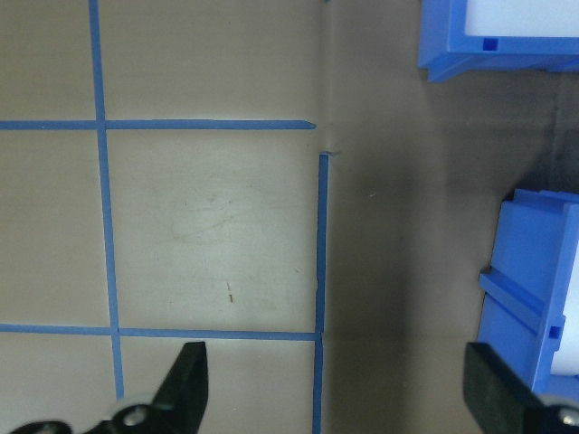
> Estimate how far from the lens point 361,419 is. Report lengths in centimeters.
50.0 centimeters
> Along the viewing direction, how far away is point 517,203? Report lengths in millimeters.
418 millimeters
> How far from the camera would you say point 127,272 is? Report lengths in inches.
19.0 inches
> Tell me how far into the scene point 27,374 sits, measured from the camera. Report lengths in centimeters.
51.3 centimeters
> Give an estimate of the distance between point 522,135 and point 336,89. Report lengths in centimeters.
19.9 centimeters
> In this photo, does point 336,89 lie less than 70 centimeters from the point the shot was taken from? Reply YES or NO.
YES
